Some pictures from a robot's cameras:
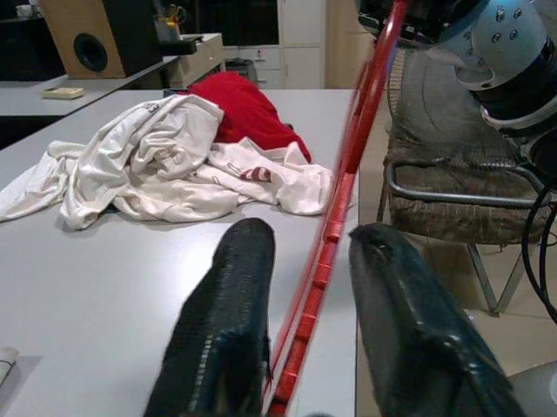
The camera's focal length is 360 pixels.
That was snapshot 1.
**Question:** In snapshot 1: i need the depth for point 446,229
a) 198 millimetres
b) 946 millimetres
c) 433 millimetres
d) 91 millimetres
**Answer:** b

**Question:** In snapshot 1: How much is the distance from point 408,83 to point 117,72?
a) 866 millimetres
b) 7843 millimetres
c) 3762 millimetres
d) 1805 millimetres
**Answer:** a

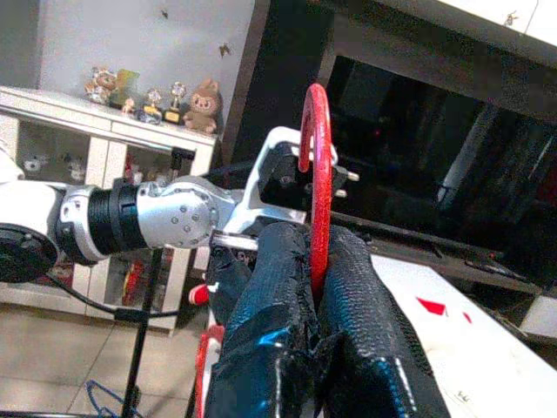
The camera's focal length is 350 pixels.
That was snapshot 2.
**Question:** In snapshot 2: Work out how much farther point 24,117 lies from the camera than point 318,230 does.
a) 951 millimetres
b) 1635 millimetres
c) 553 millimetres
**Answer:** a

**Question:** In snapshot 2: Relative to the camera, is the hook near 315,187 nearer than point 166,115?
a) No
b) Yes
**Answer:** b

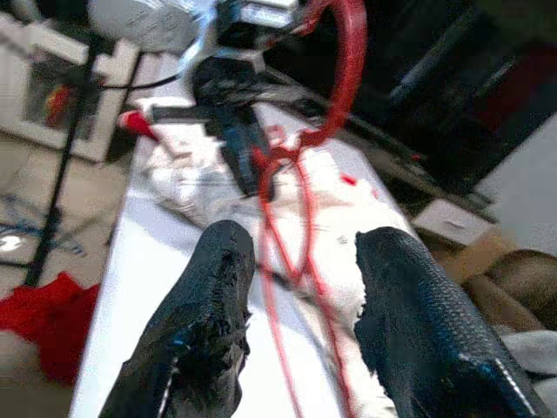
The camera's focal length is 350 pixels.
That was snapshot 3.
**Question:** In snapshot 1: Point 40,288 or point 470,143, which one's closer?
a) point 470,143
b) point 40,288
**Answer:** b

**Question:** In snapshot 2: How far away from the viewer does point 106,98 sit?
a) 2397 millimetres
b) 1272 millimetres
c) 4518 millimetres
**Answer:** b

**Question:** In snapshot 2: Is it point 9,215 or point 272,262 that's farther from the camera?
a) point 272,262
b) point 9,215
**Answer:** b

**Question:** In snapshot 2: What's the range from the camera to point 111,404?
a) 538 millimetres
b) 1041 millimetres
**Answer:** b

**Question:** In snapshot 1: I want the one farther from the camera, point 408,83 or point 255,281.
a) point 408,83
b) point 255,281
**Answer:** a

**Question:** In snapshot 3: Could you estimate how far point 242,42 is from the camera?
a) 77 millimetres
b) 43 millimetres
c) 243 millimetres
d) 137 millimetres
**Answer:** c

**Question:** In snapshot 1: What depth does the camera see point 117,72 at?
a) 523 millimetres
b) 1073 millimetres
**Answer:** b

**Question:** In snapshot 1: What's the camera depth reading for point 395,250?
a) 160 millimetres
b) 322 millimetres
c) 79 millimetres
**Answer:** c

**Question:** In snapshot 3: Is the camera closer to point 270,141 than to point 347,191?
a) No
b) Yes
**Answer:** b

